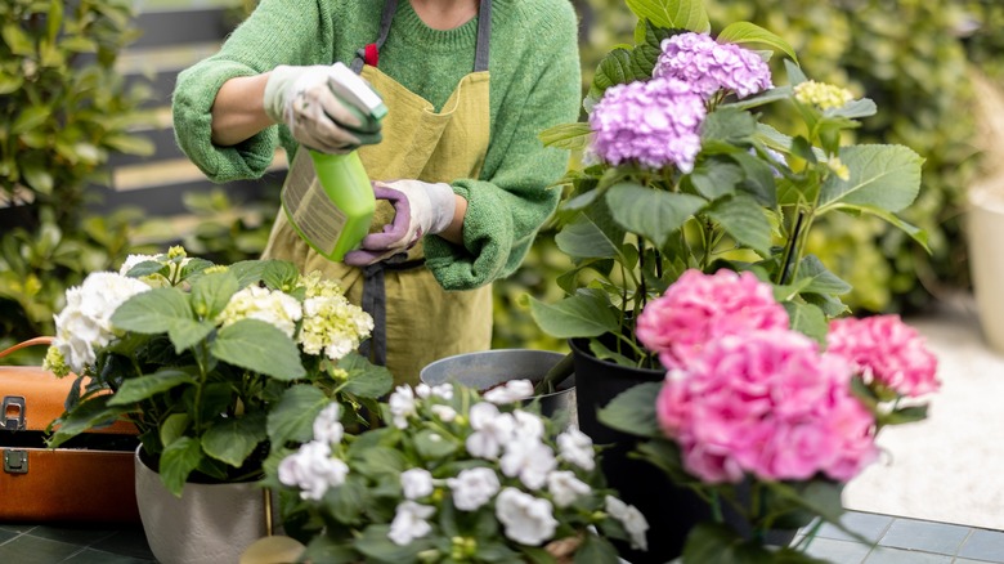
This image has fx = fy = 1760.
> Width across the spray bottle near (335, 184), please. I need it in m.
0.10
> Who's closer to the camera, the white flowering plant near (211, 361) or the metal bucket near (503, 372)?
white flowering plant
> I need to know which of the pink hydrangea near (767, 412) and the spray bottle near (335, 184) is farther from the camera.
spray bottle
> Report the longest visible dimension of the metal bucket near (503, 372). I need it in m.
0.20
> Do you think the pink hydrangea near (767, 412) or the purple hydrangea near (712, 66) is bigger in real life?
pink hydrangea
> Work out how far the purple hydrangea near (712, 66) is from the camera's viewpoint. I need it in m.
2.04
